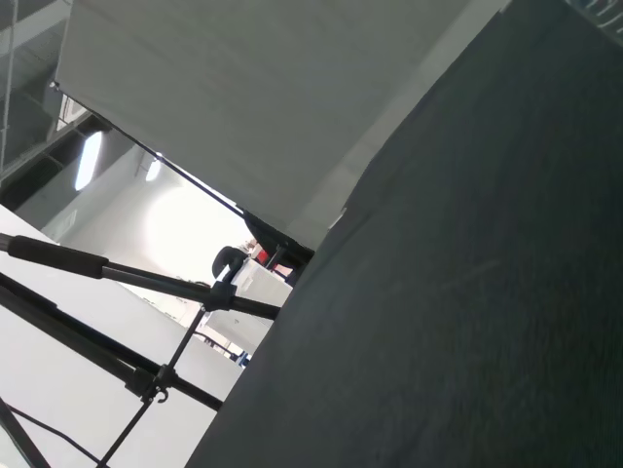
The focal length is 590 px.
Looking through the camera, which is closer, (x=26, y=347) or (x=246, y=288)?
(x=26, y=347)

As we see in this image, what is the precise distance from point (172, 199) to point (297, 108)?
5.640 meters

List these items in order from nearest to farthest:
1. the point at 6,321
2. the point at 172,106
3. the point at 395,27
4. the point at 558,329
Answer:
1. the point at 558,329
2. the point at 395,27
3. the point at 172,106
4. the point at 6,321

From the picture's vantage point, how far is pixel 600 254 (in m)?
0.166

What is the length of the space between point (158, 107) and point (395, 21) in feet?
3.139

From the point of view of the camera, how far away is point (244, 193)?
90.06 inches

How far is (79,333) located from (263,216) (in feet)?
4.776

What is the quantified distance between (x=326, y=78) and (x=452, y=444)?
171.3 cm

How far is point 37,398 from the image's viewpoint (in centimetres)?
218.7

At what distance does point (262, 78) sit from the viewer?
6.189 feet

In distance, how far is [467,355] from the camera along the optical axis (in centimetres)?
19.8

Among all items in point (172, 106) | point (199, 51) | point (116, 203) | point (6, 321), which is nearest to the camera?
point (199, 51)

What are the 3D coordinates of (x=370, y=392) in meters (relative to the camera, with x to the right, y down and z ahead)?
(0.024, 0.068, 0.259)

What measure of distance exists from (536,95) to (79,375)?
7.676 feet

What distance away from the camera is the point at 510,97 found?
0.379 metres

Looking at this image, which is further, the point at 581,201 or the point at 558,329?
the point at 581,201

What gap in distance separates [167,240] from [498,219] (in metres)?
7.152

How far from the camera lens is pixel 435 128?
22.46 inches

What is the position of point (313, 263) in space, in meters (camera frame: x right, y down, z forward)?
(0.000, 0.036, 0.740)

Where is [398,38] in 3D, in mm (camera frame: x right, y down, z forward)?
(230, -535, 1628)

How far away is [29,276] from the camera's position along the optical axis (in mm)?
2687

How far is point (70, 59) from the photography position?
218.1 cm

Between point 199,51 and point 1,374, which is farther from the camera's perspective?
point 1,374
